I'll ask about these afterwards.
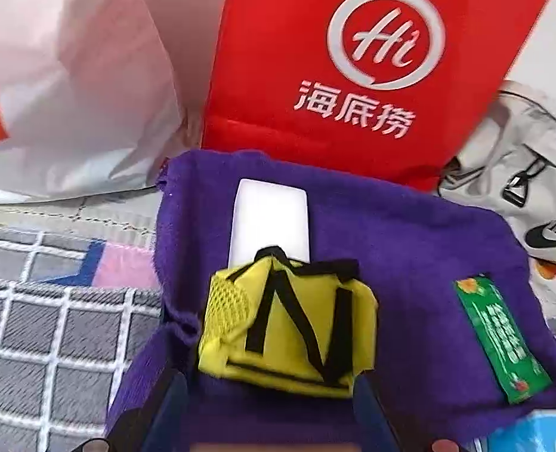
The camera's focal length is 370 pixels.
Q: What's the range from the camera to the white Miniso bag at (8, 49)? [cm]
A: ~12.9 centimeters
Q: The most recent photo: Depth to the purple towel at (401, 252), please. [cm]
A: ~31.3 centimeters
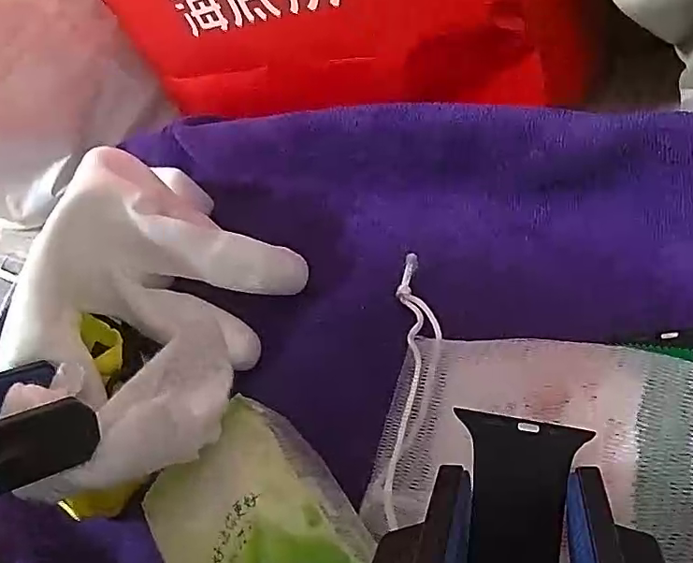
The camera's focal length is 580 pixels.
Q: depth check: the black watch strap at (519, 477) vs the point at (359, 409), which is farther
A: the point at (359, 409)
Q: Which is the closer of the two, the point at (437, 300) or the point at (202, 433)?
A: the point at (202, 433)
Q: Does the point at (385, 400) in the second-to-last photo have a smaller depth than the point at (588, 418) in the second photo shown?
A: yep
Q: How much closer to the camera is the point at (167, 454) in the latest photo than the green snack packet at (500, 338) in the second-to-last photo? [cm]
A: 12.3 centimeters
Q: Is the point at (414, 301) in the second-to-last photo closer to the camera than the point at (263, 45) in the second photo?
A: nope
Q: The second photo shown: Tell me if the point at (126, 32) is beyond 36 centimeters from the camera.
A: nope
